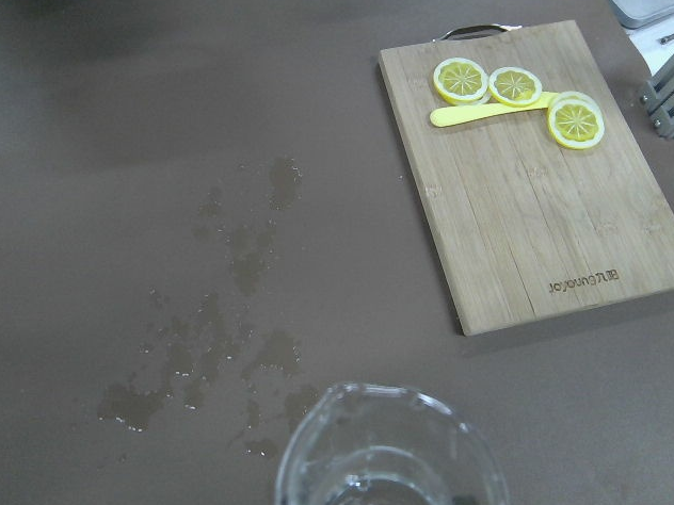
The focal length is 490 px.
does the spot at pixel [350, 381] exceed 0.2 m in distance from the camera yes
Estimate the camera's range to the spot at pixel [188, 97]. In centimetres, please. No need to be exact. about 54 cm
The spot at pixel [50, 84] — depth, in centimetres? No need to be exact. about 55 cm
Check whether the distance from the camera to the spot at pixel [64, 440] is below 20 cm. no
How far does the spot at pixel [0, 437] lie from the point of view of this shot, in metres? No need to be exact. about 0.41 m
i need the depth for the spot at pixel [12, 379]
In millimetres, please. about 430 mm
